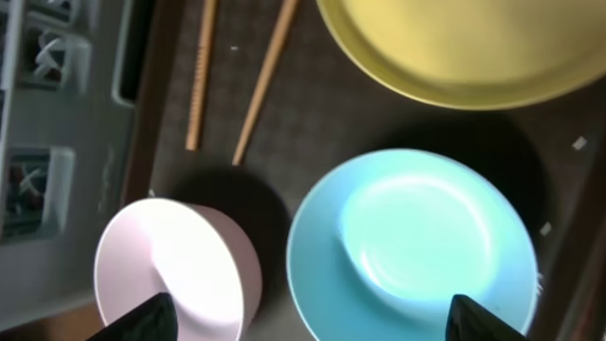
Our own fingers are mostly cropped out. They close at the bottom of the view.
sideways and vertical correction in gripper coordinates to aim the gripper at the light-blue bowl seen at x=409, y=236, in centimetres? 6.1 to the right, 5.5 down
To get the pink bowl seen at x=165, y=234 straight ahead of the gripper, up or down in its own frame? down
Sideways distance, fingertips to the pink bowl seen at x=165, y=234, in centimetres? 10.8 to the left
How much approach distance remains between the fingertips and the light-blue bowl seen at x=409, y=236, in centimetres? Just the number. 13.0
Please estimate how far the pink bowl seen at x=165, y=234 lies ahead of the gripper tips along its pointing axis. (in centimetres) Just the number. 18.5
